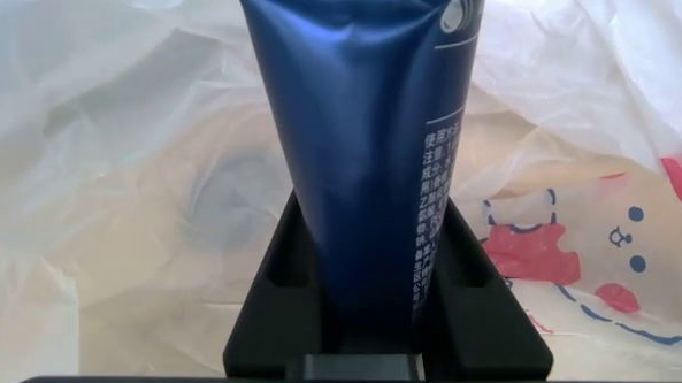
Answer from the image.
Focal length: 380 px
[request] How far does pixel <168, 269> sit from pixel <559, 347> (centimeters)? Round it. Just the number.
[reply] 15
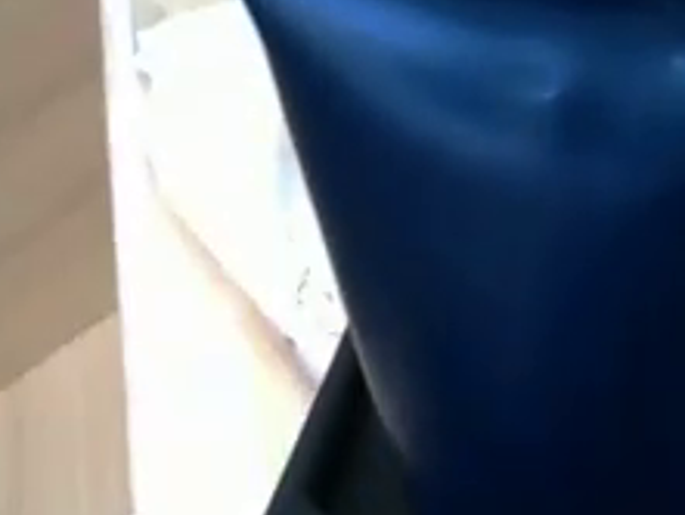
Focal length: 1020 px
[request] How far does pixel <69, 355> sit from pixel <286, 392> (centimeters)? Round it. Just the number.
[reply] 90
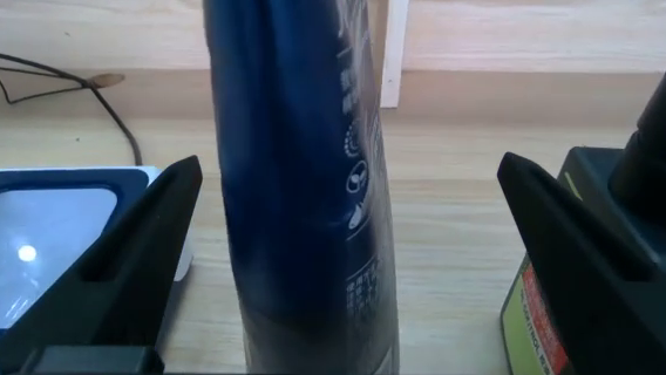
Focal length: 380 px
[request] How far does pixel <480, 267> sit from the dark container seen at <643, 183> (centimeters)? Round it. Just the number.
[reply] 13
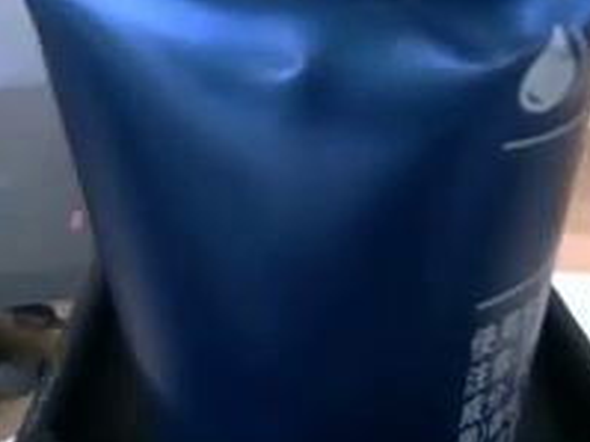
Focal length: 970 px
[request] How far does pixel <57, 197> sit from the tube seen at <292, 51> (centimeters)? Round it. Just the number.
[reply] 38
